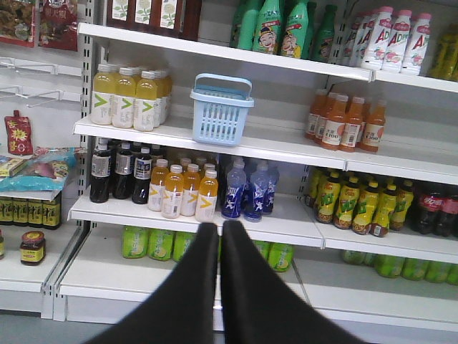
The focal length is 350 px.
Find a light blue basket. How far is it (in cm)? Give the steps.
Position in the image: (215, 122)
Edges: (193, 106), (248, 113)
Span in the image = sqrt((248 - 193)^2 + (113 - 106)^2) = 55 px
Real span ≈ 16.9 cm
Distance from the camera = focal length * real span / span in the image = 350 * 16.9 / 55 = 107.5 cm
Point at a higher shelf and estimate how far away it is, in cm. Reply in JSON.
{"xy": [285, 147], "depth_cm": 121.8}
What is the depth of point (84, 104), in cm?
139.5
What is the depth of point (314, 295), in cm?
134.3
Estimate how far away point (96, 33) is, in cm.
100.6
